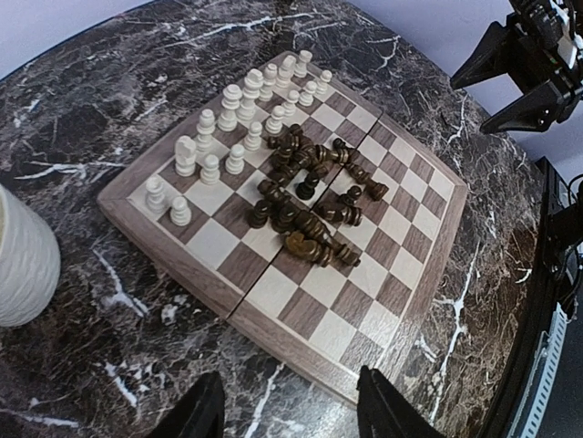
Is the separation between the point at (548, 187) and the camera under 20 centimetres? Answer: No
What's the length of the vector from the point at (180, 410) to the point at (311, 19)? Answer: 54.7 centimetres
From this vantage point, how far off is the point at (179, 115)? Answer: 30.2 centimetres
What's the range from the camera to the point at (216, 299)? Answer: 21.6 centimetres
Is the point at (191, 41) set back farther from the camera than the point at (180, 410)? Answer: Yes
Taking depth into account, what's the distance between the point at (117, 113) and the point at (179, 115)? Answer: 6.9 centimetres
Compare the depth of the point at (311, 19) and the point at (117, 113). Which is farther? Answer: The point at (311, 19)
